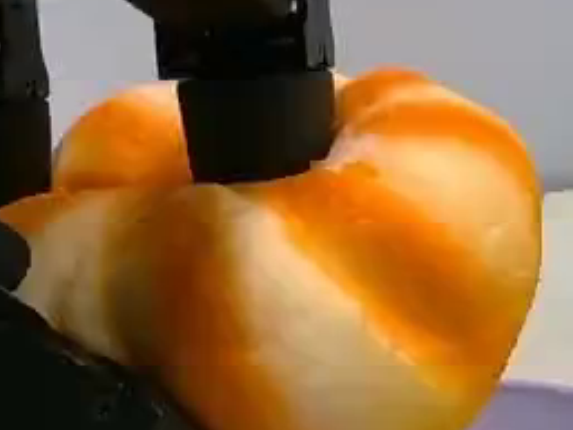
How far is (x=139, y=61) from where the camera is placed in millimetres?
449

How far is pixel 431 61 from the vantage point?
0.454 metres

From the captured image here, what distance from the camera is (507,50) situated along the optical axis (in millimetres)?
452

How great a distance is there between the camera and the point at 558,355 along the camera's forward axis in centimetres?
34.4

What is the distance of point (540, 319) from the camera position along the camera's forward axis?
36.8cm

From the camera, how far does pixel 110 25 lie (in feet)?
1.439

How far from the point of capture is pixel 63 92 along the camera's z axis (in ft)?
1.506

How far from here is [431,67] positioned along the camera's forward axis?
45.6 centimetres

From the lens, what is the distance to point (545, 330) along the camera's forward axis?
0.361m
